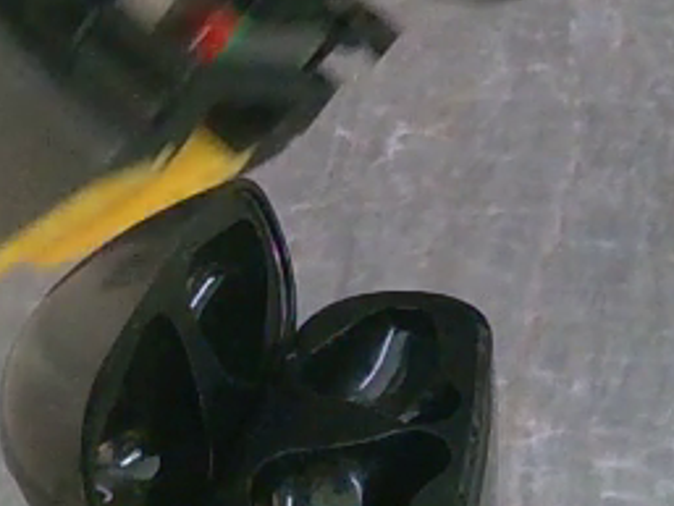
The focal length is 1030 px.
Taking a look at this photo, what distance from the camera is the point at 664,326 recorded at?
0.45 m

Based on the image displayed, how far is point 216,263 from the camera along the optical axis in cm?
9.6

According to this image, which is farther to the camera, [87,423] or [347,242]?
[347,242]

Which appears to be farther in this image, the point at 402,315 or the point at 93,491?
the point at 402,315

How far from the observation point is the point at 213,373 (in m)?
0.09

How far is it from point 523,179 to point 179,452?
43.8 centimetres

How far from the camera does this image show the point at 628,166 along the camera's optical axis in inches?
19.87

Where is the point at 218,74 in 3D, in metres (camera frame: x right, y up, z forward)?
(-0.022, 0.033, 0.188)

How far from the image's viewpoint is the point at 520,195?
1.641 feet

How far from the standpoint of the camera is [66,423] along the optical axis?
74 mm

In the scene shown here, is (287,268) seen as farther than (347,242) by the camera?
No

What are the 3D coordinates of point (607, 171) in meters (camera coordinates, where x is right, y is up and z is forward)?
(0.131, 0.040, 0.504)

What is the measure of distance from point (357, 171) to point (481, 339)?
0.43 meters

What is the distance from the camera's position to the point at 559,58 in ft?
1.83

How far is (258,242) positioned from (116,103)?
9.4 centimetres

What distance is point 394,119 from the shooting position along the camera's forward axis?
54.4 centimetres

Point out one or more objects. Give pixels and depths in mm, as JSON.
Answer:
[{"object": "black charging case", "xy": [329, 470], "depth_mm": 89}]

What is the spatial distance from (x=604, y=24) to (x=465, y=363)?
0.51m
